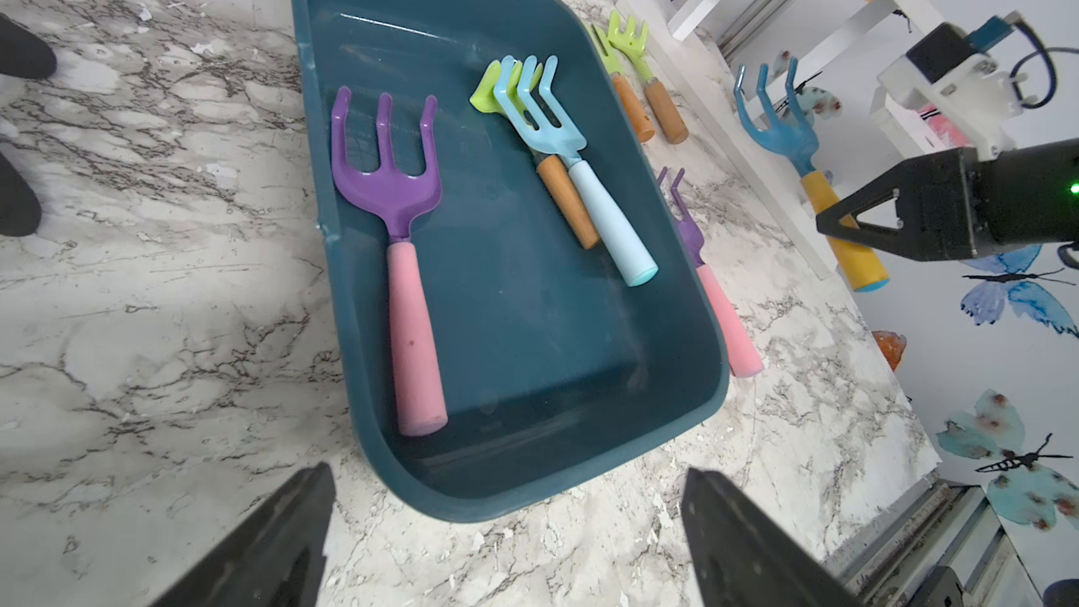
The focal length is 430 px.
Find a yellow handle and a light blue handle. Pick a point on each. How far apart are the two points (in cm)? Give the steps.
Yellow handle: pixel (860, 262), depth ≈ 31.3 cm
Light blue handle: pixel (636, 265), depth ≈ 31.2 cm
Offset across the image ≈ 16.5 cm
Depth offset = 31.3 - 31.2 = 0.1 cm
Distance = sqrt(offset across the image^2 + depth offset^2) = sqrt(16.5^2 + 0.1^2) = 16.5 cm
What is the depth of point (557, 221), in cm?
35.4
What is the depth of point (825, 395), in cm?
45.2
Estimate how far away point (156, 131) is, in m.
0.233
